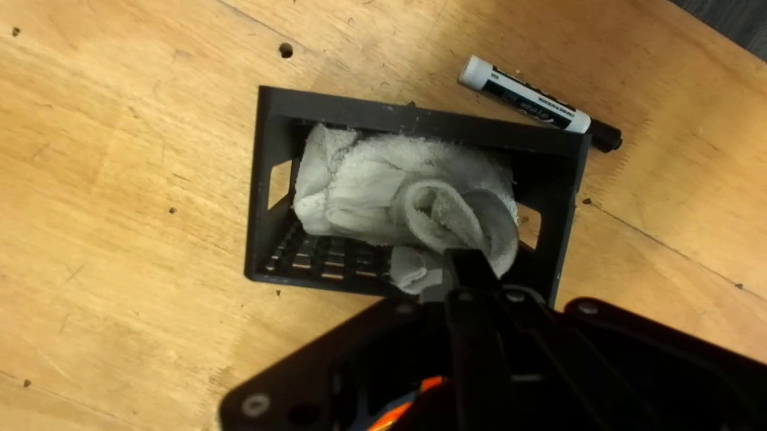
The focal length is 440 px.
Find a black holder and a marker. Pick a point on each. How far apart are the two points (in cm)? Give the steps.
Black holder: at (294, 258), depth: about 20.9 cm
Marker: at (483, 76), depth: about 28.3 cm
Difference in the image plane: about 15.3 cm
Depth difference = 28.3 - 20.9 = 7.4 cm
Distance = sqrt(difference in the image plane^2 + depth difference^2) = sqrt(15.3^2 + 7.4^2) = 17.0 cm
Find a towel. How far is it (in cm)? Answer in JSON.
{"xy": [411, 193], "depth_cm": 19.4}
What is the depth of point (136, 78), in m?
0.287
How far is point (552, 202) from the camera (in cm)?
19.5
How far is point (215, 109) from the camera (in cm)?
29.4
